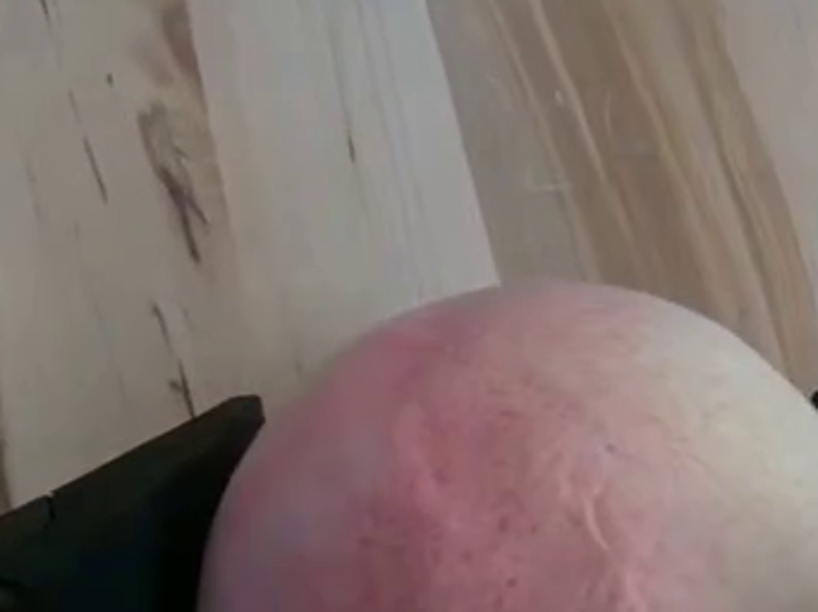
Is the peach seen at (556,508) inside 10cm of the manipulator's finger tips? Return a boolean.
True
